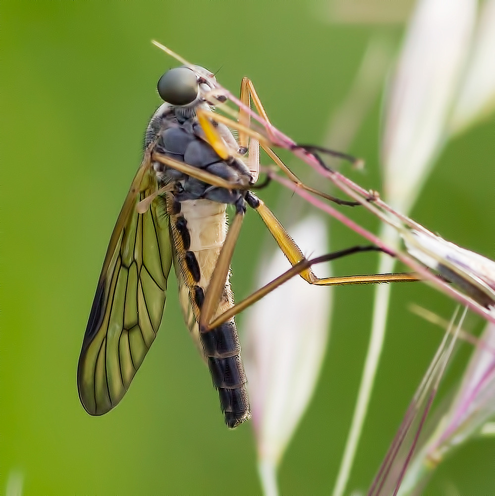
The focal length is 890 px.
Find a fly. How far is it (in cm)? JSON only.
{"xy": [186, 242], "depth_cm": 3.2}
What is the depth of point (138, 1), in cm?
3.8
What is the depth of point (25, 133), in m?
0.038
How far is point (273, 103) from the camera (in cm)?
3.9
